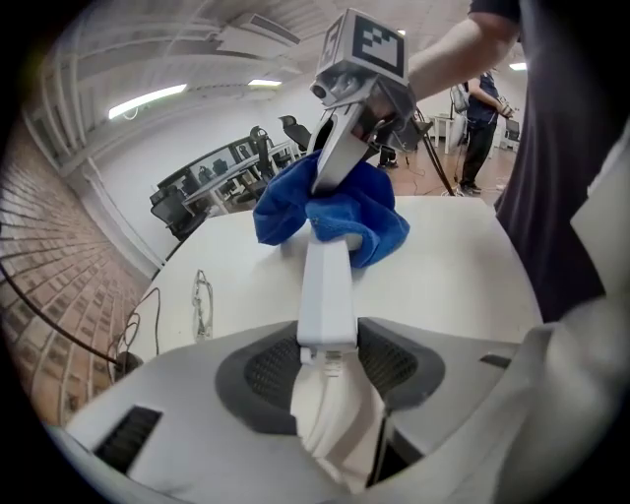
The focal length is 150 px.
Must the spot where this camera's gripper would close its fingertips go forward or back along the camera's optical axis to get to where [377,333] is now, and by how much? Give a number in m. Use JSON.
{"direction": "back", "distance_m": 0.033}

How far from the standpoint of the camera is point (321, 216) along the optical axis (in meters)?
0.131

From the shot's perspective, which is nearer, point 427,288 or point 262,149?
point 427,288

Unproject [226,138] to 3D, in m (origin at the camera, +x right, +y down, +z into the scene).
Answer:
(-2.678, -2.886, 2.989)

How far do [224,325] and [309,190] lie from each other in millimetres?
193

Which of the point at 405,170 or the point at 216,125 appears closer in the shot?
the point at 405,170

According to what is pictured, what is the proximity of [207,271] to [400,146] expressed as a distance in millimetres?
375

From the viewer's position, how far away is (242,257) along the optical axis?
23.8 centimetres

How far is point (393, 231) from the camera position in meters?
0.157

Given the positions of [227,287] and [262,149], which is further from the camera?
[262,149]

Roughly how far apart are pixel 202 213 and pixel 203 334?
2824mm

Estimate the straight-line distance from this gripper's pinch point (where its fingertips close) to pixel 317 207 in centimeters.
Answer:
9.7

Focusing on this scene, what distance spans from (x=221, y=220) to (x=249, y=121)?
198.95 inches

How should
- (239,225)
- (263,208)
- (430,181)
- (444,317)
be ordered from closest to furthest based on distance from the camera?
(444,317)
(263,208)
(239,225)
(430,181)

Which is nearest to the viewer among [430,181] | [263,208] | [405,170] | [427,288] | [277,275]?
[427,288]

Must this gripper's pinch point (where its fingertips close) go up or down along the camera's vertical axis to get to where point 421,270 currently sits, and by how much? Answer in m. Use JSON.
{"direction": "up", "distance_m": 0.028}

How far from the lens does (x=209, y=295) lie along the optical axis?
19.3cm

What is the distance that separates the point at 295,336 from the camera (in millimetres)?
87

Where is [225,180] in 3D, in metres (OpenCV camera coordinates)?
(-1.337, -0.867, 1.643)

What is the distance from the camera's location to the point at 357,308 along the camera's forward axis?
133mm

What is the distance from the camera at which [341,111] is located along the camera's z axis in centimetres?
11.8

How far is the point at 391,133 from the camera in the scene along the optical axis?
0.135m

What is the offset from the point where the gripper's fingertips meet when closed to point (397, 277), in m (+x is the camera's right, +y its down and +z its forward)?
(0.064, -0.021, 0.033)

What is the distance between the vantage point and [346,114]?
111 mm

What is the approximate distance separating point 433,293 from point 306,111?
510.6 cm

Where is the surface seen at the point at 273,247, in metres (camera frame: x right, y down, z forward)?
(-0.088, 0.002, 0.233)

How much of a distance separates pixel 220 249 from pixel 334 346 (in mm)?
312
